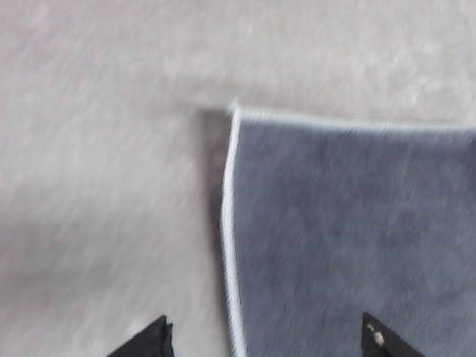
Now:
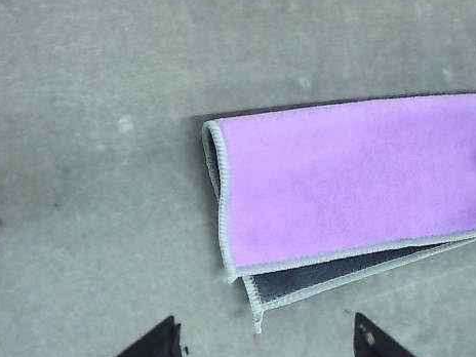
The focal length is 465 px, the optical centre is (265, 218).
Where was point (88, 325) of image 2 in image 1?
out of view
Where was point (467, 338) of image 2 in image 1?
out of view
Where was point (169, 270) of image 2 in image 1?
out of view
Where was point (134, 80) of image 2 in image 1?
[156, 266]
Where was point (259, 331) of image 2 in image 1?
out of view
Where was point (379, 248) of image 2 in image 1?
out of view
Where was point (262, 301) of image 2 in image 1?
out of view
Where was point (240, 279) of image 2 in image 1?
out of view
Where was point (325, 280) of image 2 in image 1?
out of view
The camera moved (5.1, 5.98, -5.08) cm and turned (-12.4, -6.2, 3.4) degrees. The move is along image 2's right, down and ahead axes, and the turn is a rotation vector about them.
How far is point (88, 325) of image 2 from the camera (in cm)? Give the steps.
In image 1: out of view, so can't triangulate
Depth ≈ 26.1 cm
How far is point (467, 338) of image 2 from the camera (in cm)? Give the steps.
In image 1: out of view, so can't triangulate
Depth ≈ 36.0 cm
